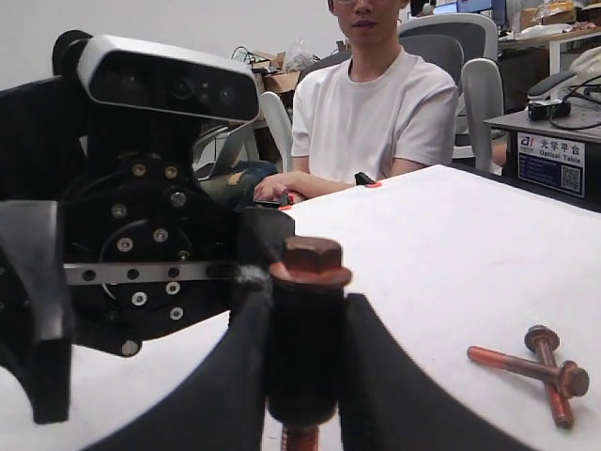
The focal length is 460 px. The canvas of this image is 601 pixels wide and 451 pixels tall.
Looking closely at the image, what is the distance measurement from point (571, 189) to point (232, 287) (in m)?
0.553

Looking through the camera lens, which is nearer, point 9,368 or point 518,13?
point 9,368

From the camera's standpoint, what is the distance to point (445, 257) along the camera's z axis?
443 millimetres

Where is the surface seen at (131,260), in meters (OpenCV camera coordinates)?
(-0.067, 0.022, 0.175)

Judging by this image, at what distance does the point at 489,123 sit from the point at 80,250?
672 millimetres

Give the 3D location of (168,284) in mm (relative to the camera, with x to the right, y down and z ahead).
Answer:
(-56, 33, 185)

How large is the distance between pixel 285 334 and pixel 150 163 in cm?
10.1

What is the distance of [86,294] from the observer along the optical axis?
0.567 ft

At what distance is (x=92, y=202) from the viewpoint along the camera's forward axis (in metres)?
0.167

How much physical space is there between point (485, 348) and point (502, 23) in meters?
3.822

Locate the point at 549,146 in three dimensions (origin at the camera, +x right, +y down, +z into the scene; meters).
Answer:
(0.322, -0.077, 0.606)

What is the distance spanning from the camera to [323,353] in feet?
0.356

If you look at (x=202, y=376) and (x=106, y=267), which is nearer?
(x=202, y=376)

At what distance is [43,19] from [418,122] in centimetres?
289.6

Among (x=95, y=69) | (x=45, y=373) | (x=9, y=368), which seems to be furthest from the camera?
(x=95, y=69)

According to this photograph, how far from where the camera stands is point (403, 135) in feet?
2.896

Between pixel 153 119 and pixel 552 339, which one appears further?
pixel 552 339

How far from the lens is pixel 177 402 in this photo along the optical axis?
69 millimetres

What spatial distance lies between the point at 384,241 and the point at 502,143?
319 mm

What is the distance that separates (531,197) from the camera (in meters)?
0.543

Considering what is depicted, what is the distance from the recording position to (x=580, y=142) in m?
0.556

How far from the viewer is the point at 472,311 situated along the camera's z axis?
1.163 feet

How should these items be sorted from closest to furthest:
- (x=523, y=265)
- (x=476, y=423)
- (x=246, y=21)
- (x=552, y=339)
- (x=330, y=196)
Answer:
(x=476, y=423)
(x=552, y=339)
(x=523, y=265)
(x=330, y=196)
(x=246, y=21)
